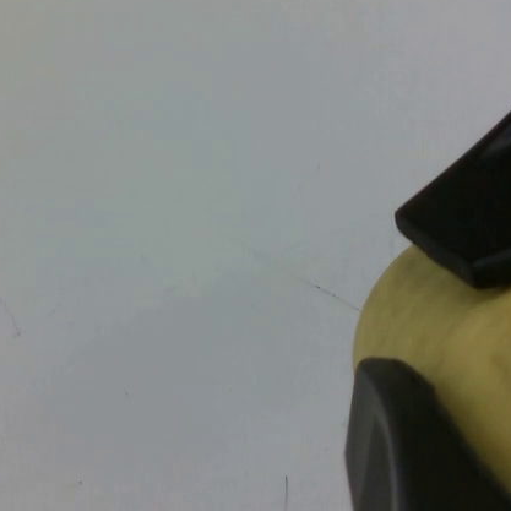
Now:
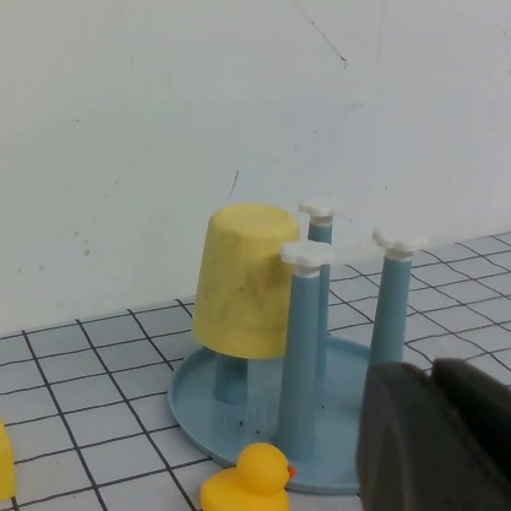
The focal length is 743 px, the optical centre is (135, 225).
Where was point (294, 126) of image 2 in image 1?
[327, 414]
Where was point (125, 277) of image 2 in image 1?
out of view
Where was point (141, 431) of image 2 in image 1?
out of view
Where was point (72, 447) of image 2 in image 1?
out of view
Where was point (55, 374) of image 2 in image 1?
out of view
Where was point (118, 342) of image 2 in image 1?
out of view
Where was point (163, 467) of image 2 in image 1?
out of view
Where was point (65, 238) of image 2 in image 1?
out of view
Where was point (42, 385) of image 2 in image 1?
out of view
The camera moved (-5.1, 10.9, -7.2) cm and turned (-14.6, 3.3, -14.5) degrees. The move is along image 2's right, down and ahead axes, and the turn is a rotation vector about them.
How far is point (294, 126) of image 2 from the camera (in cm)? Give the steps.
Same point in image 1: (327, 414)
Lens distortion: small
With the camera's turn undone = (327, 414) rotated by (14.6, -3.3, 14.5) degrees = (249, 256)
Disparity in y = 256 - 126 = 130 px
Pixels from centre = 256 - 225 = 31 px
Depth = (focal length * move down - pixels from centre * move ahead) / disparity = (743 * 10.9 - 31 * (-7.2)) / 130 = (8098.7 - (-223.2)) / 130 = 8321.9 / 130 = 64.0 cm
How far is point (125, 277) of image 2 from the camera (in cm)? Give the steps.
Same point in image 1: out of view, so can't triangulate
Estimated depth: about 63.1 cm
